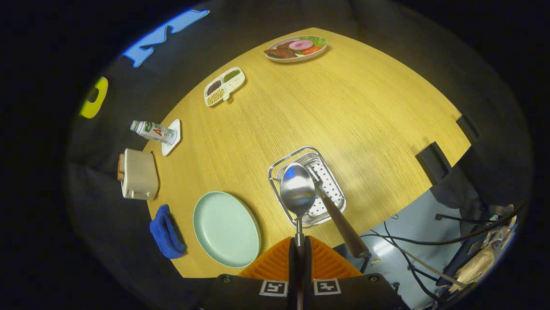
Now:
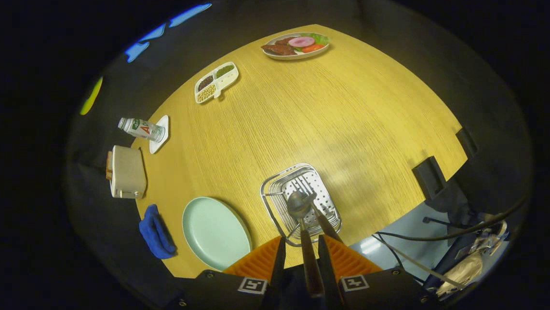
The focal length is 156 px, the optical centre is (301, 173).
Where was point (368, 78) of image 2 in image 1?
[366, 74]
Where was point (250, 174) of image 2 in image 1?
[260, 167]
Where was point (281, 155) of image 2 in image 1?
[289, 148]
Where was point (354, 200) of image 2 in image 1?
[360, 188]
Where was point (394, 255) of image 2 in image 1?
[403, 254]
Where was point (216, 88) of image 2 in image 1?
[224, 91]
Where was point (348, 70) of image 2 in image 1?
[347, 68]
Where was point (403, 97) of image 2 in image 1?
[400, 90]
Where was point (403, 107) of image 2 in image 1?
[401, 98]
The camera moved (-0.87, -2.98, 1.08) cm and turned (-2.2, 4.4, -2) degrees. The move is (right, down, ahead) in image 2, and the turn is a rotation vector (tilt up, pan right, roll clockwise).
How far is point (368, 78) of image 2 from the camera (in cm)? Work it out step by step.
In image 1: (366, 74)
Lens distortion: too large to triangulate
Depth: about 27.2 cm
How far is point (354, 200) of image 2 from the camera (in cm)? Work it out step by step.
In image 1: (360, 188)
Lens distortion: too large to triangulate
Depth: about 24.4 cm
